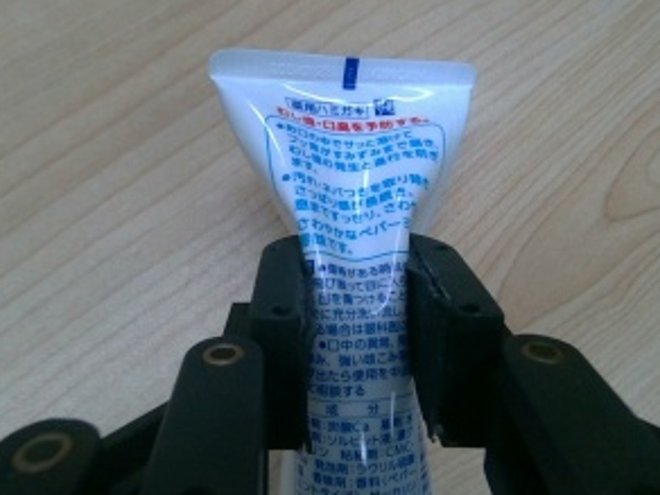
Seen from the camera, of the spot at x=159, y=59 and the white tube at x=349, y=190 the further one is the spot at x=159, y=59.
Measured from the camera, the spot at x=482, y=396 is 7.9 cm away.
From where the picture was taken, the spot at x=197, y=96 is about 15.3 cm away.
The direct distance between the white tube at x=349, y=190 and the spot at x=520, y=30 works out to 11.3 cm.
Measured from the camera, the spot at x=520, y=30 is 16.9 cm away.
